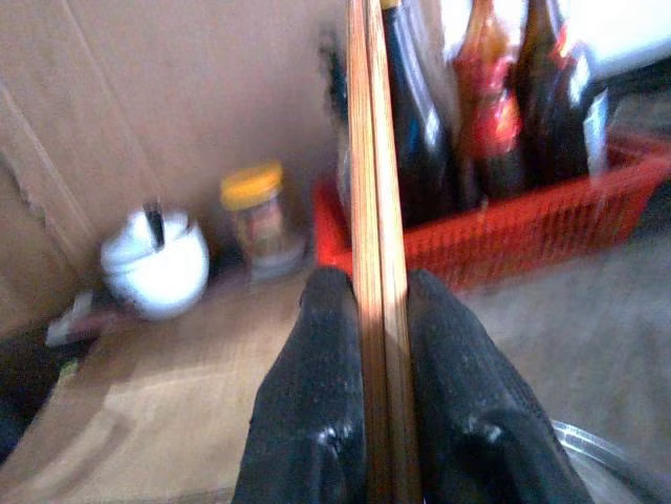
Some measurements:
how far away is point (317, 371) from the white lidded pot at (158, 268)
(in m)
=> 0.442 metres
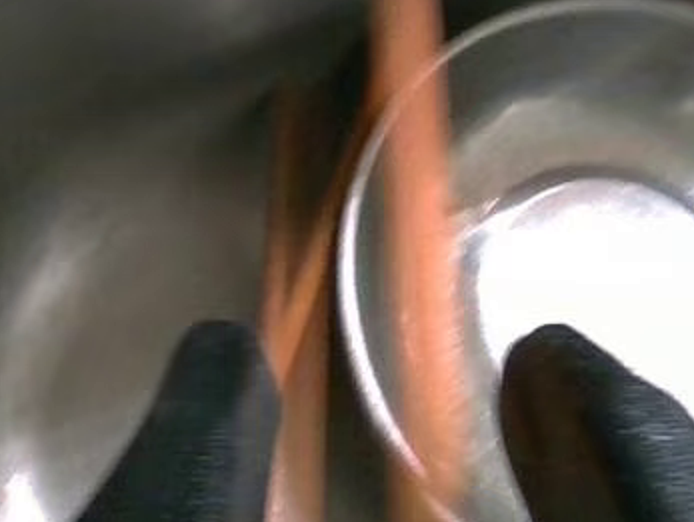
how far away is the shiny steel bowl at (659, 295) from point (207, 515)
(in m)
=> 0.208 metres
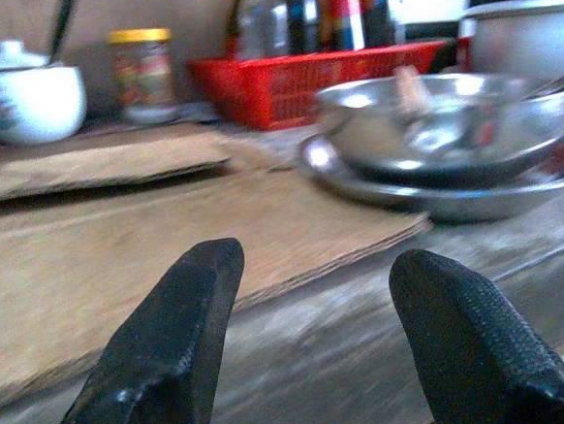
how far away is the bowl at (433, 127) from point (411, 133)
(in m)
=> 0.010 metres
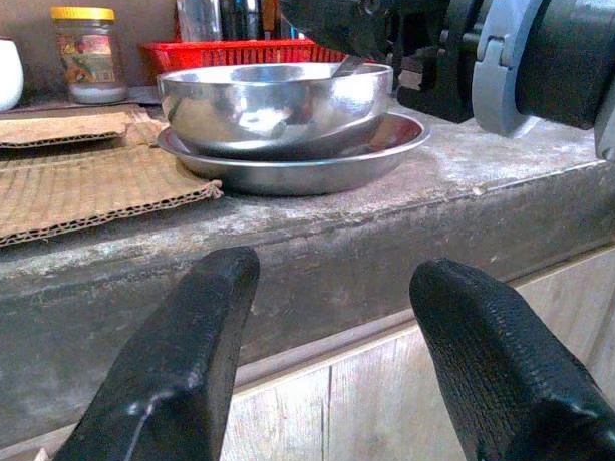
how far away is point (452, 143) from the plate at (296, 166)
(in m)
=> 0.201 metres
